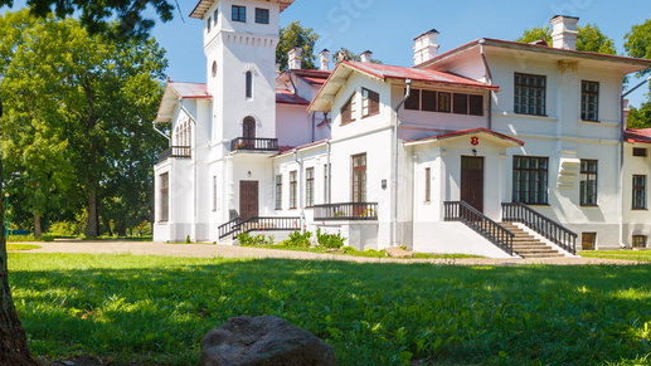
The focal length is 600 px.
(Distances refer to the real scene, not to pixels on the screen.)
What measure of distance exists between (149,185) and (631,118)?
3313cm

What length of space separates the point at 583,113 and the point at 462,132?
719 cm

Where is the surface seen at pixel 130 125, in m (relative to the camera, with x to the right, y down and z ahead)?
(-12.82, -3.79, 37.93)

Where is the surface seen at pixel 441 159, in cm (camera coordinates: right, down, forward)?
(373, -80, 2069)

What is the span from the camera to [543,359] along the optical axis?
4321mm

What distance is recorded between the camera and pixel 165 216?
101 feet

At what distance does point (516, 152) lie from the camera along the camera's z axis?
75.8 ft

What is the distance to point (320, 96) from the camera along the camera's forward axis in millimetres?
25859

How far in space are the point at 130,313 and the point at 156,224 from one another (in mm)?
26860

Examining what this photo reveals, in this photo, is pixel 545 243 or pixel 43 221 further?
pixel 43 221

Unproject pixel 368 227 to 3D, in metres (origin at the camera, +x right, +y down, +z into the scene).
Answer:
(1.42, 1.55, 21.73)

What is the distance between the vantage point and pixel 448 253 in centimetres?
2019

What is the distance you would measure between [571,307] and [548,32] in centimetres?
3688

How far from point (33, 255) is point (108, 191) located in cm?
2963

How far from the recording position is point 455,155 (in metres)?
21.0

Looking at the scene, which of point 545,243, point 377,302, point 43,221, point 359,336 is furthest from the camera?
point 43,221

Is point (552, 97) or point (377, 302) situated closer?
point (377, 302)

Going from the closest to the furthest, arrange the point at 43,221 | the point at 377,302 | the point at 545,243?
the point at 377,302, the point at 545,243, the point at 43,221

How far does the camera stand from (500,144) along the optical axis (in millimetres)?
21637

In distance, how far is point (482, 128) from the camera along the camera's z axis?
21.3 metres

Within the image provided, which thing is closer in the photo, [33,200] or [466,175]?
[466,175]

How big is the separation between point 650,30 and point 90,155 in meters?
33.1

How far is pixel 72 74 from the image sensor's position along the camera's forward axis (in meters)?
34.5
